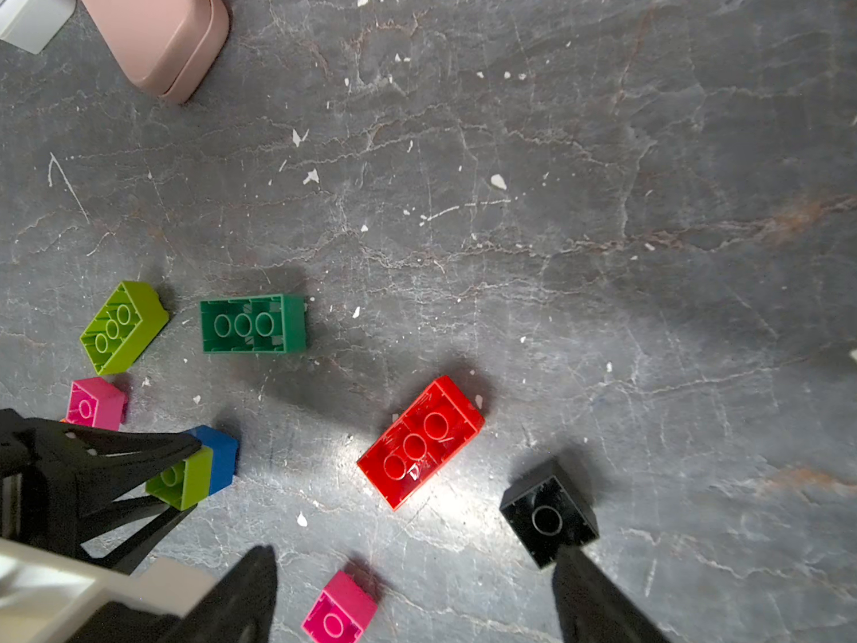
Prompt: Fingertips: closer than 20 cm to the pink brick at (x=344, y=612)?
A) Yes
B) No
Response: A

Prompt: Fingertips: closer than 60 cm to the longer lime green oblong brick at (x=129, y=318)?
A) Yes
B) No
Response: A

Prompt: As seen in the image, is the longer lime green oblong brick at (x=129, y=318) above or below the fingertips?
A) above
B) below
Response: A

